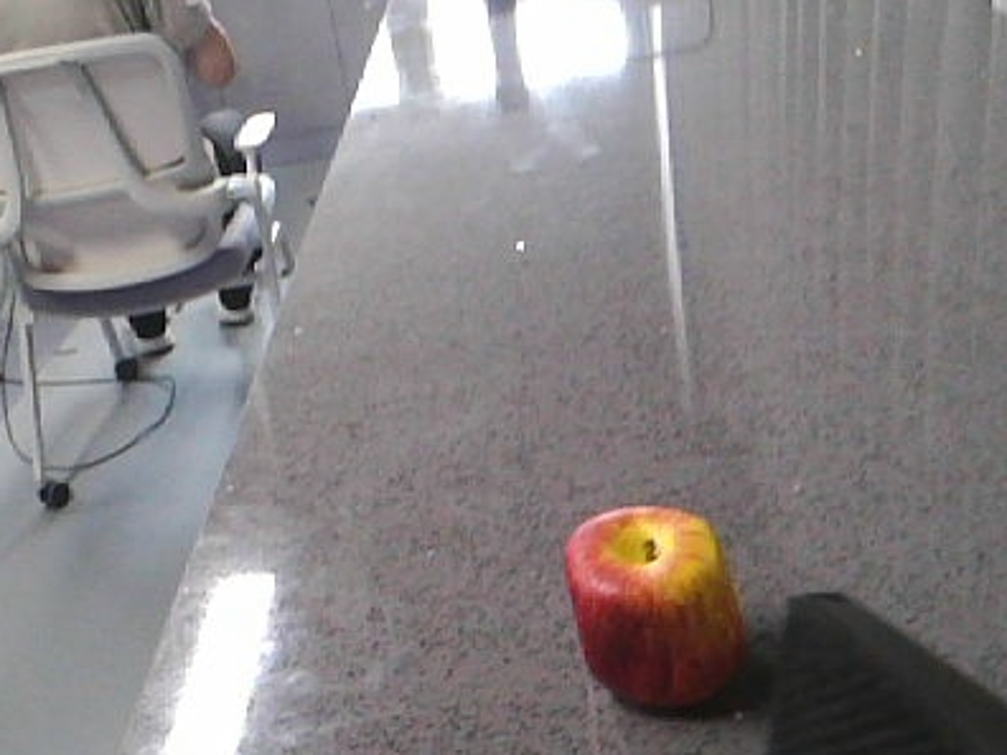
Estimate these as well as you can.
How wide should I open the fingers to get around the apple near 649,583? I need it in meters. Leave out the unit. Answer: 0.058
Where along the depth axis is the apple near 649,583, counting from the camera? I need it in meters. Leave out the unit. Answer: 0.469
